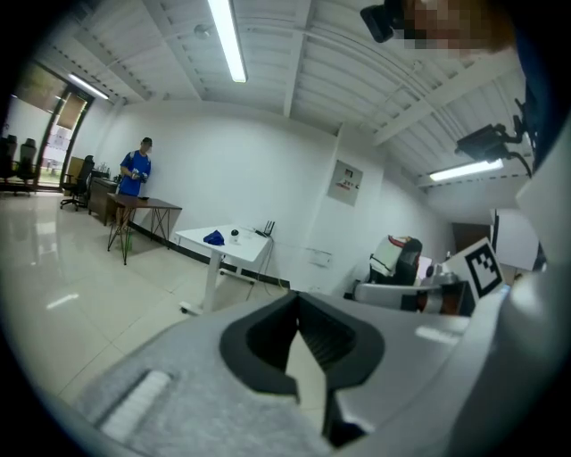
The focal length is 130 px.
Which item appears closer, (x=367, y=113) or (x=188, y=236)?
(x=188, y=236)

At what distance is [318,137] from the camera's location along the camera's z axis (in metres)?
1.871

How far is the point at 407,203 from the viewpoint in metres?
2.133

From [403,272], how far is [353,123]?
7.055 ft

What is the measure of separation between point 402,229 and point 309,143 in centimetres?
232.9

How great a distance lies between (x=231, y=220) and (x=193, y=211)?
639mm

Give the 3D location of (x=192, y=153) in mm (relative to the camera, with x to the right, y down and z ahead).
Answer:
(-1535, -1157, 1675)

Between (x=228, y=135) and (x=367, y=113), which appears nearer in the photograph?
(x=367, y=113)

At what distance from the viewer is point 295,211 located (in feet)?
6.362

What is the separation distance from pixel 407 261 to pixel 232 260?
6.750ft

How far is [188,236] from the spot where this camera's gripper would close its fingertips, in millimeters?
946

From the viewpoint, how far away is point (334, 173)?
5.669ft

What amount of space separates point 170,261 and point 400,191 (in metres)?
3.940

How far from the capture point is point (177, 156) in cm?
164.5

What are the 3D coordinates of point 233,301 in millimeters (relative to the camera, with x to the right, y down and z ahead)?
(-622, 816, 1294)

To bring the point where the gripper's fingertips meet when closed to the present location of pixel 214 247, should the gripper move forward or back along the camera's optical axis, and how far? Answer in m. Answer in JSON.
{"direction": "forward", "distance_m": 0.659}

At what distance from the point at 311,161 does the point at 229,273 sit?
2.061 metres

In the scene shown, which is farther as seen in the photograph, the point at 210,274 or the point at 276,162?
the point at 276,162

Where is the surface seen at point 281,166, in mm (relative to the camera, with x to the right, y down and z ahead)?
(-128, -880, 1857)

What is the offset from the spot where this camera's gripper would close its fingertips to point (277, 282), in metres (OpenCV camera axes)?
(-0.208, 0.789, 1.822)

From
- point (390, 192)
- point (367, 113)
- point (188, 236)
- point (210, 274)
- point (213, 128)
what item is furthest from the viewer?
point (390, 192)

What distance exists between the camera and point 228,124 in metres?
1.700

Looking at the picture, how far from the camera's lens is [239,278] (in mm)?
1795

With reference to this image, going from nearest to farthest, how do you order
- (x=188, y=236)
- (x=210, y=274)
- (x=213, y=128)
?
(x=188, y=236) → (x=210, y=274) → (x=213, y=128)

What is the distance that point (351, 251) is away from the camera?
72.71 inches

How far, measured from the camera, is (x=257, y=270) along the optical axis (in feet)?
6.188

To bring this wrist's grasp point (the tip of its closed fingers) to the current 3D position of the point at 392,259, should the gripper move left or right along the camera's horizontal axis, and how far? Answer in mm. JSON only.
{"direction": "right", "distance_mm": 718}
